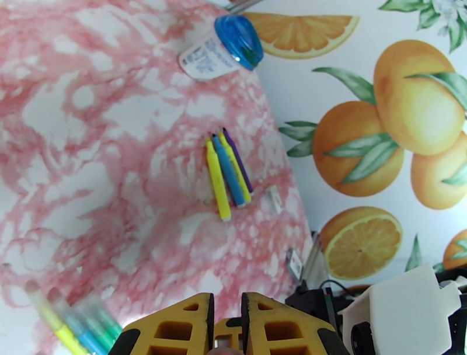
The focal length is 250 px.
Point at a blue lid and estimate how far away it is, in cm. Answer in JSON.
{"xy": [236, 31], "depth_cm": 29.6}
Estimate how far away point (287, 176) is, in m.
0.599
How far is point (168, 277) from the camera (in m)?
0.261
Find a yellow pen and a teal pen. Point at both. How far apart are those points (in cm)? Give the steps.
Yellow pen: at (213, 160), depth ≈ 35.5 cm
Teal pen: at (227, 169), depth ≈ 37.7 cm
Gap across the image ≈ 2.4 cm
Depth gap = 37.7 - 35.5 = 2.2 cm
Distance = √(gap across the image² + depth gap²) = √(2.4² + 2.2²) = 3.3 cm
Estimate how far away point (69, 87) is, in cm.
19.9
